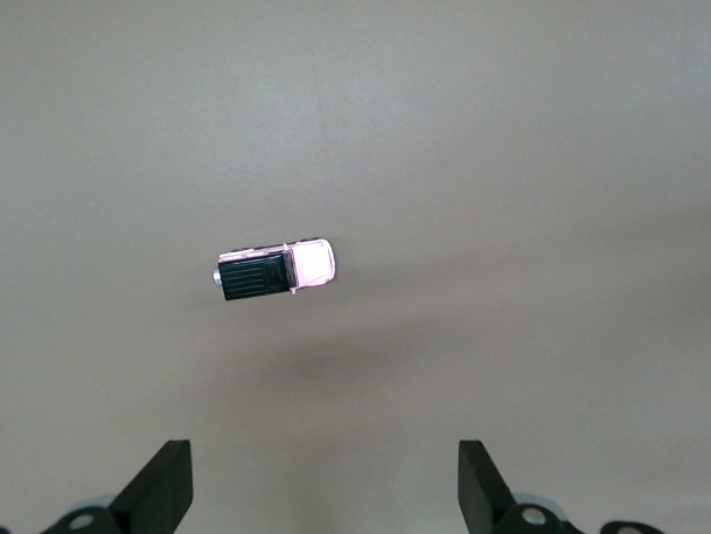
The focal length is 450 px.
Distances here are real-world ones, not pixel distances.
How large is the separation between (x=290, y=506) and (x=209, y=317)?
27.6 centimetres

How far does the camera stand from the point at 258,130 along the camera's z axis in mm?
498

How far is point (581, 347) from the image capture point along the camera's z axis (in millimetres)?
570

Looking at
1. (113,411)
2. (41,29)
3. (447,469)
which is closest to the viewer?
(41,29)

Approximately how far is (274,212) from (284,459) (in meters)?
0.315

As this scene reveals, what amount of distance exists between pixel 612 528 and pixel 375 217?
0.441 metres

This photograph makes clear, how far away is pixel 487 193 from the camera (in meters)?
0.526

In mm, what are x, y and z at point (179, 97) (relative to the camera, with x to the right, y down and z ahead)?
(-189, -182, 486)

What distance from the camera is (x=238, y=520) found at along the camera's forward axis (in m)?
0.586

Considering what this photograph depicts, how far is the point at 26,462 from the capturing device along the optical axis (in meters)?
0.552

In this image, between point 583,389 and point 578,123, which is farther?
point 583,389

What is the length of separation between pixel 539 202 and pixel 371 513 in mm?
455

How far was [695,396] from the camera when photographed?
593 millimetres

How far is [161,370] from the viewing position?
0.542 metres

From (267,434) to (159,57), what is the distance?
45.0 centimetres

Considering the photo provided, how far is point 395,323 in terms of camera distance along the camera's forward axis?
549 mm

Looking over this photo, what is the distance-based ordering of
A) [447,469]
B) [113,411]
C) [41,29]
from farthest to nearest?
[447,469] > [113,411] > [41,29]

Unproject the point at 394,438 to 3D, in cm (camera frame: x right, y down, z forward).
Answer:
(5.0, 22.1, 57.7)

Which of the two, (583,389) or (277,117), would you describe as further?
(583,389)

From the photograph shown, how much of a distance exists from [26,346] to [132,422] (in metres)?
0.151

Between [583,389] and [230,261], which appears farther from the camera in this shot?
[583,389]

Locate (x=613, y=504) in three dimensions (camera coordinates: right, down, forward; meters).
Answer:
(0.359, 0.330, 0.617)

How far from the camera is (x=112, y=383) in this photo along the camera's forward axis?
540mm
